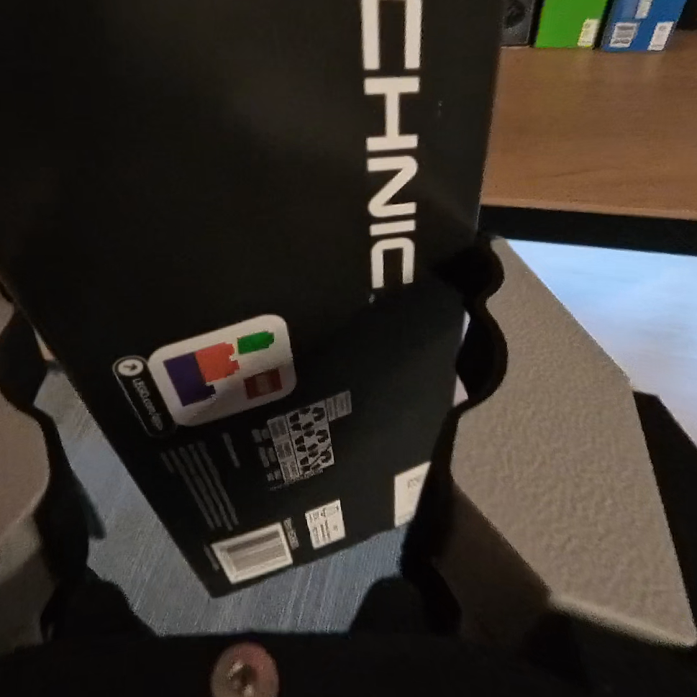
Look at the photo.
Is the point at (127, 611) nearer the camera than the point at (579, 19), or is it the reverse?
The point at (127, 611)
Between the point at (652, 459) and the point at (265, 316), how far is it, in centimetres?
~6.5 cm
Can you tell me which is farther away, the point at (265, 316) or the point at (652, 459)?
The point at (265, 316)
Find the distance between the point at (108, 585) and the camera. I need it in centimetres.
~6.1 cm
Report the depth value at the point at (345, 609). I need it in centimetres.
~108.1 cm
